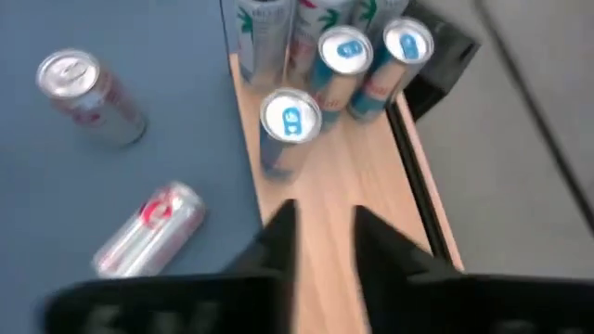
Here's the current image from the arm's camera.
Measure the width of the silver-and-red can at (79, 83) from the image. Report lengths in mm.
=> 60mm
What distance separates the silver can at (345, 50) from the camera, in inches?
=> 10.8in
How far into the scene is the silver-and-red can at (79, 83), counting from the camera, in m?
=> 0.289m
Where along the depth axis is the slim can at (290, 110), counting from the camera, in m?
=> 0.263m
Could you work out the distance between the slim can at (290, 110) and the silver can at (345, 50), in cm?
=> 7.8cm
